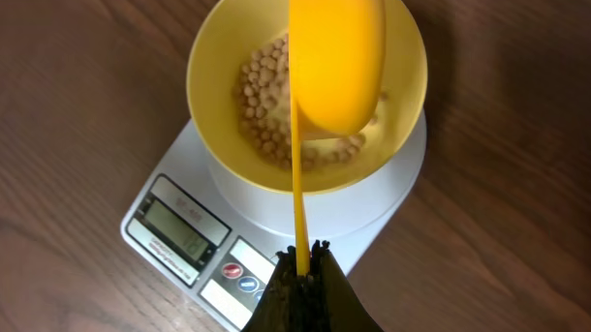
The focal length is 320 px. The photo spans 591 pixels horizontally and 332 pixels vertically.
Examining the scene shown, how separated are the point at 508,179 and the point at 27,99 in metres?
0.388

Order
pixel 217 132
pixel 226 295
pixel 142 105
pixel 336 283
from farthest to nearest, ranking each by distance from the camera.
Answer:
pixel 142 105 > pixel 226 295 > pixel 217 132 > pixel 336 283

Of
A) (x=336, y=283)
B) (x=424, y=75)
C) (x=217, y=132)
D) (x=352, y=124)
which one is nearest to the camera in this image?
(x=336, y=283)

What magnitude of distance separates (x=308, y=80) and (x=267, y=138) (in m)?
0.090

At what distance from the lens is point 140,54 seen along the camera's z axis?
0.258 metres

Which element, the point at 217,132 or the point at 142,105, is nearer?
the point at 217,132

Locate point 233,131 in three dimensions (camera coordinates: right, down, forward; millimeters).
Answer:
(-37, -21, 185)

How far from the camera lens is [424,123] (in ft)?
0.630

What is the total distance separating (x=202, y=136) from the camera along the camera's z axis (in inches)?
6.16

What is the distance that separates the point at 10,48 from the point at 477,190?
40.0cm

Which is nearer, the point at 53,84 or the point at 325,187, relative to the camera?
the point at 325,187

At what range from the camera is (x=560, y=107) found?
21.6cm

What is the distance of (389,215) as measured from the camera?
20.4 centimetres

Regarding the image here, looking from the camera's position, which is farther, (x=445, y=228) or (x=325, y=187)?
(x=445, y=228)

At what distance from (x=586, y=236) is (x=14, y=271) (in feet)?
1.425

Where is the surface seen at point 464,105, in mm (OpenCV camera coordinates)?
(122, -44, 224)

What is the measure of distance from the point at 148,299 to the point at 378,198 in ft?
0.632

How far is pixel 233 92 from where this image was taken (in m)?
0.195

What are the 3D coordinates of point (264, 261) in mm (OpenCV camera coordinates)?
(-21, 65, 213)

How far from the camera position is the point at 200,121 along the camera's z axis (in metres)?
0.160

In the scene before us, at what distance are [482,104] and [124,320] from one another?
0.316 meters

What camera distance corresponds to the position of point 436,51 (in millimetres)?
229

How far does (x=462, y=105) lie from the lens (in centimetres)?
22.4
